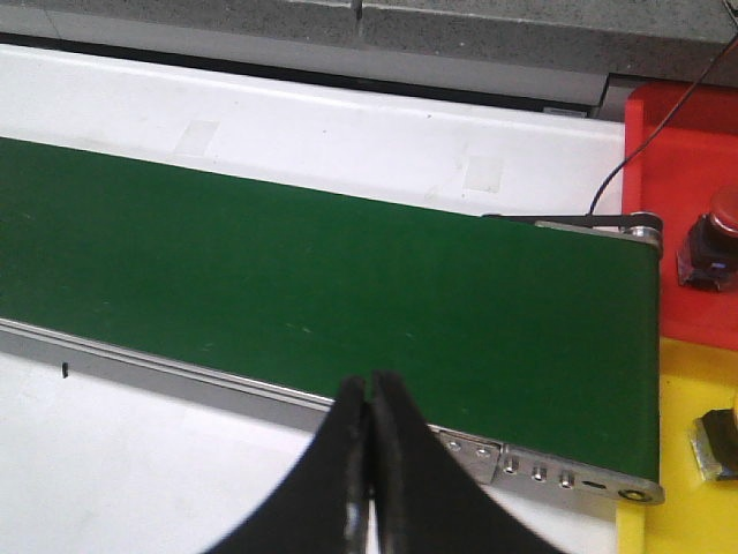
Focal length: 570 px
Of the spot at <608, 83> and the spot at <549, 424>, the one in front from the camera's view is the spot at <549, 424>.
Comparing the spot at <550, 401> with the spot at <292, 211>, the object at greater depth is the spot at <292, 211>.
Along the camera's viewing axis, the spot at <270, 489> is 36 centimetres out.
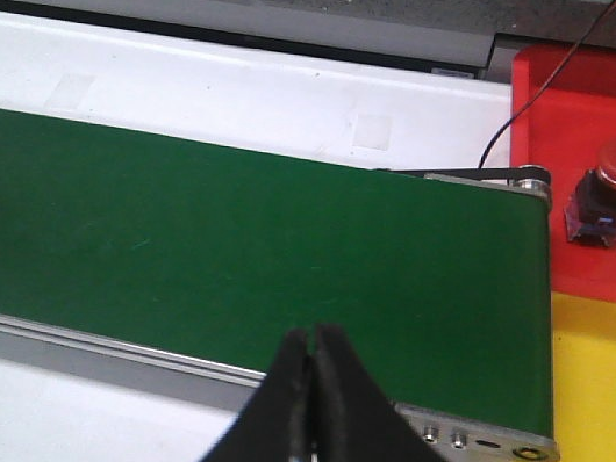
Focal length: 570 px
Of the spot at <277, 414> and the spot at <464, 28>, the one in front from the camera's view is the spot at <277, 414>.
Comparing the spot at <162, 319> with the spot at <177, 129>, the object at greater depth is the spot at <177, 129>.
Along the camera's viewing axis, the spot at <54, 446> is 34 centimetres out.
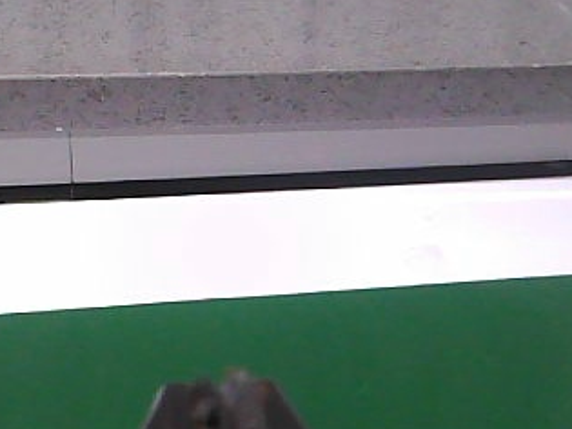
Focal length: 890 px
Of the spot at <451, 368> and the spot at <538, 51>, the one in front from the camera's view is the spot at <451, 368>.
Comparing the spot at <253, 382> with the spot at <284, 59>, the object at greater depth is the spot at <284, 59>.
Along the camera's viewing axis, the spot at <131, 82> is 56 centimetres out.
